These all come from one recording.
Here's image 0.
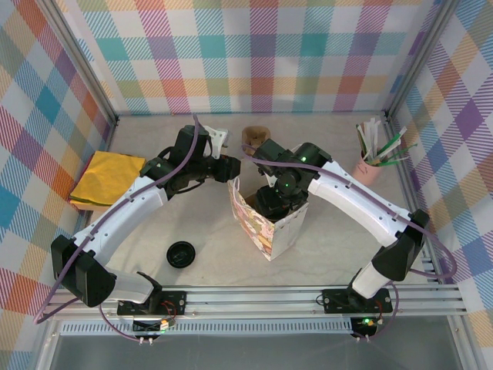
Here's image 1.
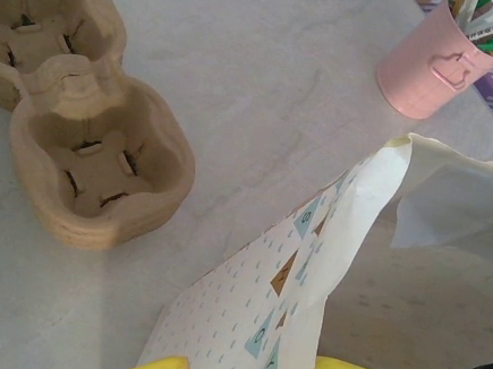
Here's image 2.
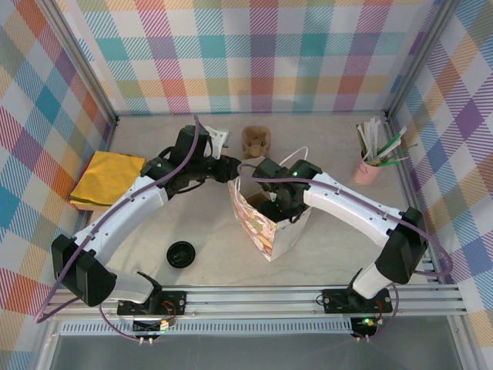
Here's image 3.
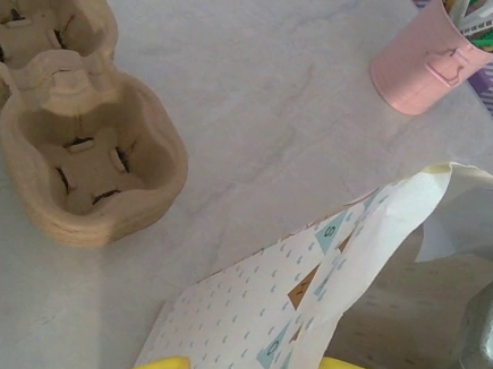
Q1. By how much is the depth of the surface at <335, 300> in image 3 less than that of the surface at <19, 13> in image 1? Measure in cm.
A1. 25.2 cm

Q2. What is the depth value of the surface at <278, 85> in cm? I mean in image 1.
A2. 48.0 cm

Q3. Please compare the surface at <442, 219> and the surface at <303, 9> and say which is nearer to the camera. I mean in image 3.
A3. the surface at <442, 219>

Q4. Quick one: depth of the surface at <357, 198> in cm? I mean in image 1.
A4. 10.7 cm

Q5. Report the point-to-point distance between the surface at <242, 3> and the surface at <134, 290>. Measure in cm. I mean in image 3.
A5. 34.1 cm

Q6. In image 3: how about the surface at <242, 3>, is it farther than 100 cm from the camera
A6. no

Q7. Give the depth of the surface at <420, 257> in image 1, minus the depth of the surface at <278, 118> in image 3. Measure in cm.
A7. -24.6 cm

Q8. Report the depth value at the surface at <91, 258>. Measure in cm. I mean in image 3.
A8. 32.9 cm

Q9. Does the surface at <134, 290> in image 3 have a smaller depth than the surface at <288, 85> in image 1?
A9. yes

